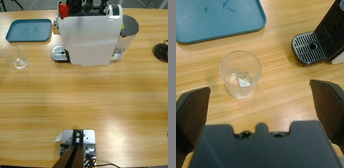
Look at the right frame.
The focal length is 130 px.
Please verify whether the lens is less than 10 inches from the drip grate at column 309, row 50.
no
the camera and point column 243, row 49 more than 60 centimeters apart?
no
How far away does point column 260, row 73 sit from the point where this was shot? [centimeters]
23.7 centimeters
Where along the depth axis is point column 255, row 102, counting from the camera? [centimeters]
29.5 centimeters
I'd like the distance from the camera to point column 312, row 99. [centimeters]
31.6 centimeters
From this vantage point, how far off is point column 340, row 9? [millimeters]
265 millimeters
